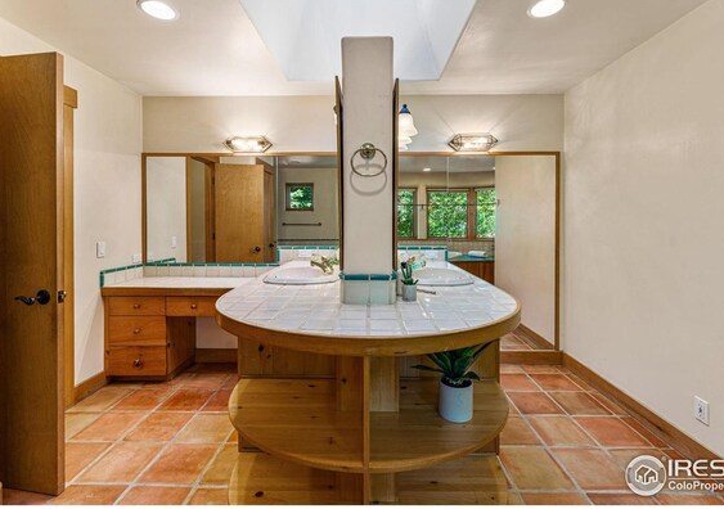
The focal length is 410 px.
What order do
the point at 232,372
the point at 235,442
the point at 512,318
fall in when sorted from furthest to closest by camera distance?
the point at 232,372, the point at 235,442, the point at 512,318

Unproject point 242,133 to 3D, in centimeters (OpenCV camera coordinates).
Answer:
(-103, -106, 352)

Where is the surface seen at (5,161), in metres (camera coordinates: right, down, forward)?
(-1.57, -0.41, 1.82)

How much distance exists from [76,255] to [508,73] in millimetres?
3254

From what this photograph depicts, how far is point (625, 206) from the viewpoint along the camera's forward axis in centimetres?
257

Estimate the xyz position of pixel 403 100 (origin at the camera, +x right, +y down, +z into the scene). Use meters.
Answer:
(0.35, -1.31, 3.41)

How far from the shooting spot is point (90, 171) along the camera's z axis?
9.48 ft

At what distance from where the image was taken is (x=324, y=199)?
3450 mm

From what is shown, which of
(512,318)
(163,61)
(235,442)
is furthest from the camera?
(163,61)

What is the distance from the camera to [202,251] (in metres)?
3.61

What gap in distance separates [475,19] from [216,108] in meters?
2.31

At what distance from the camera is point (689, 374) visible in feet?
6.83

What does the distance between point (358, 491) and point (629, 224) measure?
7.40 ft

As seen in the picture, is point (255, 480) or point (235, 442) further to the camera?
point (235, 442)

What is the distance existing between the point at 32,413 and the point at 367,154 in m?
1.88

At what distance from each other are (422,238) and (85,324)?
2.60m

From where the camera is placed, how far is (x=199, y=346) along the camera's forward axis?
3.55 meters

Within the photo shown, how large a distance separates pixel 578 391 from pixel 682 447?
2.63 ft

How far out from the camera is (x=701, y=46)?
1.95 metres

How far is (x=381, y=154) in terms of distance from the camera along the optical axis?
1.77m

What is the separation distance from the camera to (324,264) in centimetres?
270

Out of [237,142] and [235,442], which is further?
[237,142]

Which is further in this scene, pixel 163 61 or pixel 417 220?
pixel 417 220
